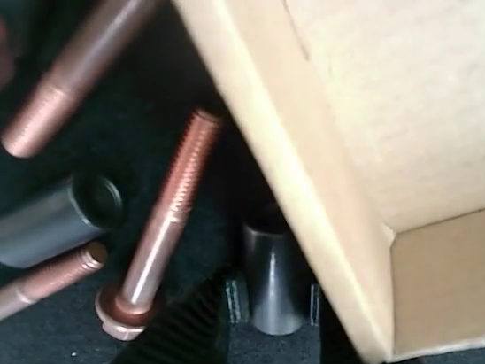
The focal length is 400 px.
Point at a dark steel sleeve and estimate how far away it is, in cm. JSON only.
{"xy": [69, 214], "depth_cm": 11.1}
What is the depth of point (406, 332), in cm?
9.3
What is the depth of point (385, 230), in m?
0.12
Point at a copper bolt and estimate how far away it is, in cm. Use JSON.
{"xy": [125, 309], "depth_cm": 12.8}
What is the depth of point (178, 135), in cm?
11.1
